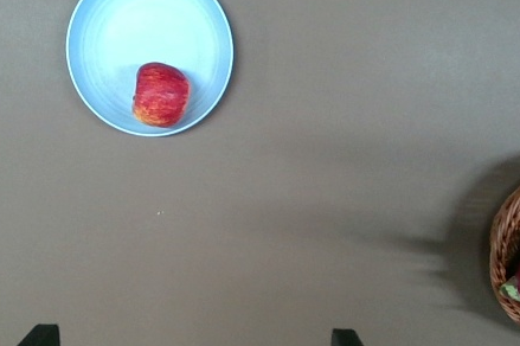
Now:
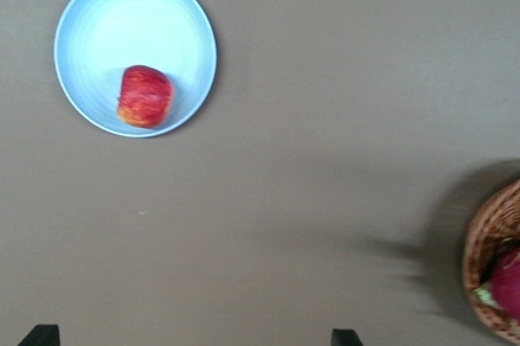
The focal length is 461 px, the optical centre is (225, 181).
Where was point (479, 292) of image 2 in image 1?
[506, 287]
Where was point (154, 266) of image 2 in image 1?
[172, 266]
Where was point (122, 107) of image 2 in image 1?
[138, 106]
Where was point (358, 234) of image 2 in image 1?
[380, 229]
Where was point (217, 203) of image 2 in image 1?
[236, 201]
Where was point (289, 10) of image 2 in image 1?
[308, 1]
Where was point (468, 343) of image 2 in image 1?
[492, 337]
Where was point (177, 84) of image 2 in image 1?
[193, 81]
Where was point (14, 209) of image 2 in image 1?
[29, 212]
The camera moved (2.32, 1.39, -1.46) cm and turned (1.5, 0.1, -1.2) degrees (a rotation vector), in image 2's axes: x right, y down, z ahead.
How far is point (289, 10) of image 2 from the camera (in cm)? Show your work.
Match in image 1: (308, 1)
Lens distortion: small
Corrected for the turn = (308, 1) rotated by (-1.5, -0.1, 1.2) degrees = (310, 17)
Disparity in x = 310 - 289 = 21 px
Pixels from centre = 310 - 225 = 85 px
Depth = (focal length * move right - pixels from centre * move ahead) / disparity = (461 * 2.32 - 85 * (-1.46)) / 21 = (1069.52 - (-124.1)) / 21 = 1193.62 / 21 = 56.8 cm
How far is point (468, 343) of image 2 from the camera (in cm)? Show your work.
Match in image 1: (492, 337)
Lens distortion: small
Corrected for the turn = (492, 337) rotated by (-1.5, -0.1, 1.2) degrees = (490, 356)
Disparity in x = 490 - 468 = 22 px
Pixels from centre = 490 - 225 = 265 px
Depth = (focal length * move right - pixels from centre * move ahead) / disparity = (461 * 2.32 - 265 * (-1.46)) / 22 = (1069.52 - (-386.9)) / 22 = 1456.42 / 22 = 66.2 cm
